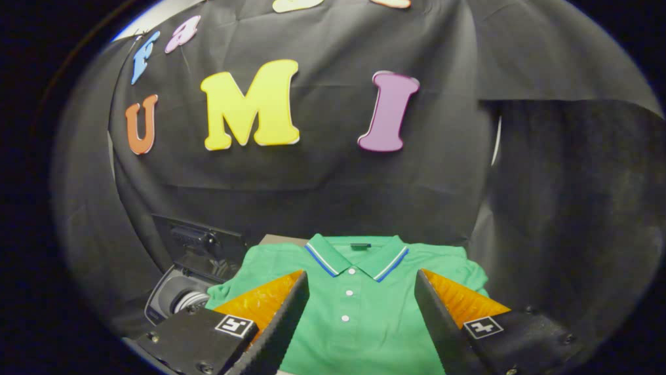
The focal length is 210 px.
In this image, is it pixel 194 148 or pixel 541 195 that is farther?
pixel 194 148

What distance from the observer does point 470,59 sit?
438 mm

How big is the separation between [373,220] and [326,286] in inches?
21.14

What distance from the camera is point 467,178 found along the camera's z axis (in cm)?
58.2

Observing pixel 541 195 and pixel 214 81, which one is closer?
pixel 541 195

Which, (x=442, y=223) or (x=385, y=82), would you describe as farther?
(x=442, y=223)

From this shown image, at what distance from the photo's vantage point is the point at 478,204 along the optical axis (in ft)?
1.919

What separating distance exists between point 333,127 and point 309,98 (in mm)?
130

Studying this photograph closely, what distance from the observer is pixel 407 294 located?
0.221m

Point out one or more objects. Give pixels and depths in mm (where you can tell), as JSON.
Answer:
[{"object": "folded green polo shirt", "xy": [361, 326], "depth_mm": 176}, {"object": "washing machine", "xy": [181, 290]}, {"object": "booth wall", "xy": [348, 182], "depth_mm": 704}]

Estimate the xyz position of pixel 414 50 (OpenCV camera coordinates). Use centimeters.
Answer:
(22.9, -49.7, 48.7)

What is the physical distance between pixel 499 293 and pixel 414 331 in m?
0.551

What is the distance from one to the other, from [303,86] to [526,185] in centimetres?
71.2

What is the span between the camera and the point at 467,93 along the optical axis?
493mm

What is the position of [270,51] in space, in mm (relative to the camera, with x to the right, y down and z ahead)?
(-224, -491, 511)

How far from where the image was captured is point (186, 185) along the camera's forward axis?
2.435 feet

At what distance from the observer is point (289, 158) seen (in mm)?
676

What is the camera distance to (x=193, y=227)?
428 millimetres
